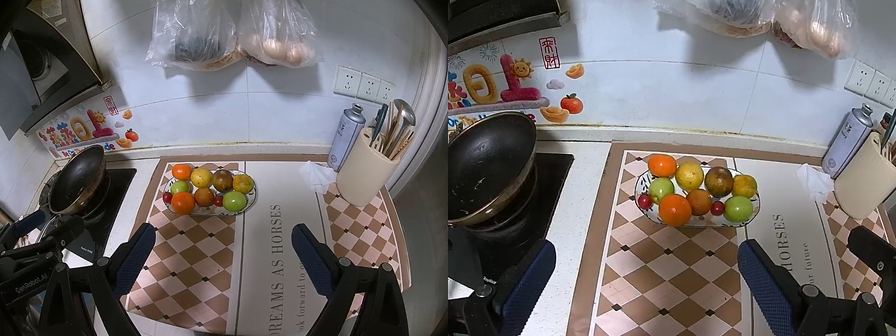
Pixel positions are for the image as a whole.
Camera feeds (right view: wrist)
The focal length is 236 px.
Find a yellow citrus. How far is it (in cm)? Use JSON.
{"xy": [689, 175], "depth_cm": 47.4}
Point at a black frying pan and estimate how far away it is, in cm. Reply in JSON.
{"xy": [484, 168], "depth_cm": 48.7}
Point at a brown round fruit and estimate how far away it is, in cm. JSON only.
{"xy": [717, 180], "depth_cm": 46.7}
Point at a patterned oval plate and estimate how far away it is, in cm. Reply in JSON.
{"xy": [756, 209], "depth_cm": 45.6}
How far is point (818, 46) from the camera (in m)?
0.276
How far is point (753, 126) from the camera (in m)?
0.561
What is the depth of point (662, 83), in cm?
49.9
